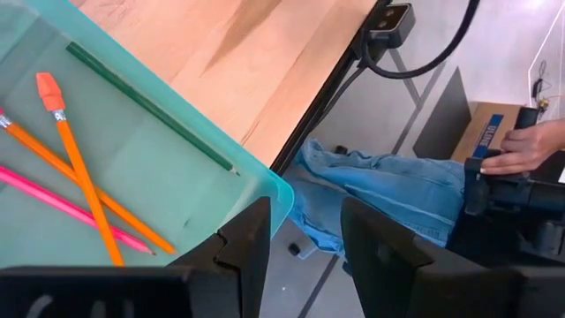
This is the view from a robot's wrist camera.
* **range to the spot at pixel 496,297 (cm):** 4.0
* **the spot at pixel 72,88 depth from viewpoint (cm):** 20.6
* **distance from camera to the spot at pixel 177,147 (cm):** 26.1
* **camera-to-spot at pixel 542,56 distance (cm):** 369.3
